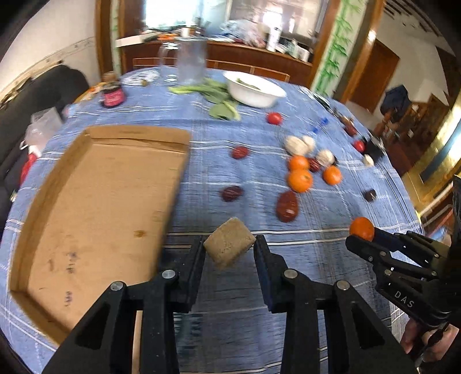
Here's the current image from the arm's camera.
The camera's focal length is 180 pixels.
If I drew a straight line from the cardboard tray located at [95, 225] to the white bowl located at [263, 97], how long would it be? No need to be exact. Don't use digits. three hundred eighty-two millimetres
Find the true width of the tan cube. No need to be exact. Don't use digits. twenty-nine millimetres
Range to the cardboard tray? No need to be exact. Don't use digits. one hundred sixty-six millimetres
